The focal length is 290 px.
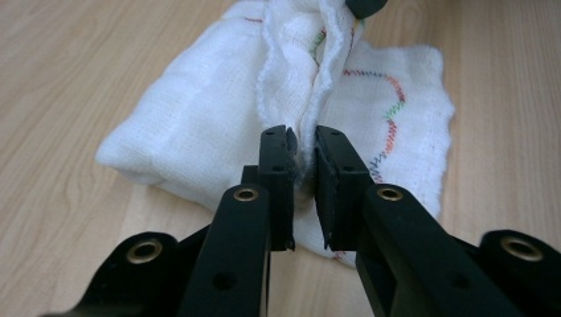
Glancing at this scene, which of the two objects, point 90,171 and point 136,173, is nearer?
point 136,173

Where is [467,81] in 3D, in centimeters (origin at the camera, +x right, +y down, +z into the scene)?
(11.6, -4.8, 17.6)

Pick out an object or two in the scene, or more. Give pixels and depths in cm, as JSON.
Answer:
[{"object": "cloth", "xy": [200, 126], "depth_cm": 11.2}]

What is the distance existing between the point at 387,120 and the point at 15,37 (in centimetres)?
28.5

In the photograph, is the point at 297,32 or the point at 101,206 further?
the point at 101,206

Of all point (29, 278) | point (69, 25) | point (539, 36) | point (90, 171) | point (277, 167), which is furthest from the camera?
point (69, 25)

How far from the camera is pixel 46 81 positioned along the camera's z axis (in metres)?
0.199

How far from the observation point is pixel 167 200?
0.151 metres

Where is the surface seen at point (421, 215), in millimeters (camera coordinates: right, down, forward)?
(32, 13, 65)

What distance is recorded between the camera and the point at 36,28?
0.229 meters

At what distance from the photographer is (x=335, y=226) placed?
0.081 metres

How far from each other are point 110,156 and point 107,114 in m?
0.083

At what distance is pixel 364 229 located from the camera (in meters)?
0.077

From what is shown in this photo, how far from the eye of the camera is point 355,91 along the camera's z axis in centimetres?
16.9

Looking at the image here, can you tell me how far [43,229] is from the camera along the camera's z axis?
0.484ft

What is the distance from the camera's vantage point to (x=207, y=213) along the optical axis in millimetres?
146

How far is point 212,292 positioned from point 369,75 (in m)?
0.161

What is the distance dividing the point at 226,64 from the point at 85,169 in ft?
0.344
